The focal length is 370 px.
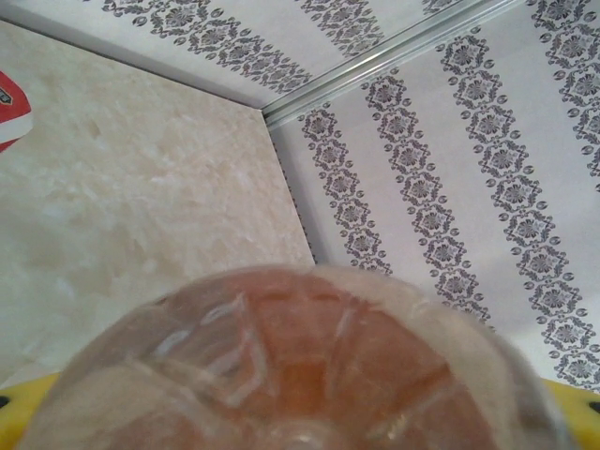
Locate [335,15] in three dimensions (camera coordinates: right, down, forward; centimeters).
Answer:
(5.5, -28.2, 48.5)

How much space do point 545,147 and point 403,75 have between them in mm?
251

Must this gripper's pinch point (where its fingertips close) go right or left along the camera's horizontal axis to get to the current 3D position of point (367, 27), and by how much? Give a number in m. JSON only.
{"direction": "right", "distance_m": 0.110}

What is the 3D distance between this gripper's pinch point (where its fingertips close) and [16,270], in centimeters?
22.8

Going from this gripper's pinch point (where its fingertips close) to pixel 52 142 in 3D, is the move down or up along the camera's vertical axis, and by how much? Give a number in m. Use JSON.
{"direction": "up", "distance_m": 0.101}

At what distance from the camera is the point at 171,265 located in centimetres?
35.3

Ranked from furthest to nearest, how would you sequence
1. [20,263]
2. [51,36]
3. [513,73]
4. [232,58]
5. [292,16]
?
1. [513,73]
2. [232,58]
3. [292,16]
4. [51,36]
5. [20,263]

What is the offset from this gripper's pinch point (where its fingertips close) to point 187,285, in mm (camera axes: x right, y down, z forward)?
(-106, 22, 270)

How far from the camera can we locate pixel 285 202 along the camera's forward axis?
24.66 inches

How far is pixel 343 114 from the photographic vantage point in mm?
680

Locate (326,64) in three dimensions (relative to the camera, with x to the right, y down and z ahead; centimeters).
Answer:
(5.5, -27.6, 61.9)

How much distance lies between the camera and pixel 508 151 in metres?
0.581

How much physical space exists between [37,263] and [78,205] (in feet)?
0.192

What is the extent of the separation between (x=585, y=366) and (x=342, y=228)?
1.466 feet

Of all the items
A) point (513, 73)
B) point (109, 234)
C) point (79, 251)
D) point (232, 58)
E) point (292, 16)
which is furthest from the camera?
point (513, 73)

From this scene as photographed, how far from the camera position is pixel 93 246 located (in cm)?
28.8

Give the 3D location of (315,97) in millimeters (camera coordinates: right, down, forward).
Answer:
(40, -243, 682)

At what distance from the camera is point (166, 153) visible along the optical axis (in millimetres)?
400

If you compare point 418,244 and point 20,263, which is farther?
point 418,244

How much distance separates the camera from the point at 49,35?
1.086 ft

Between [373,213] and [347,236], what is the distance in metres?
0.067

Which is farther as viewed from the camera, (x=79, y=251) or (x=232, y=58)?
(x=232, y=58)

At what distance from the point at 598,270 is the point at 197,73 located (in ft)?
2.149

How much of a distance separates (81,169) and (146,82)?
158 millimetres

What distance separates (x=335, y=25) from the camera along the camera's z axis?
1.668ft

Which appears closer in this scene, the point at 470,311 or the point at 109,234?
the point at 109,234

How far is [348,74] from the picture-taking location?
25.61 inches
